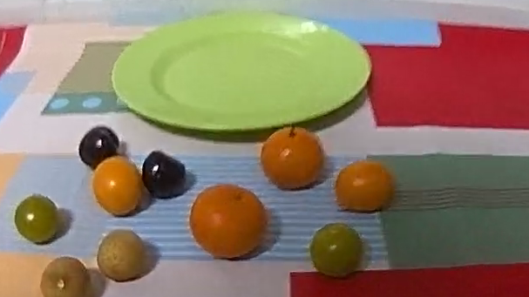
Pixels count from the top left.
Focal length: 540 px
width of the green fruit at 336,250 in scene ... 0.028 m
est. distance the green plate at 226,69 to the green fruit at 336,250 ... 0.249 m
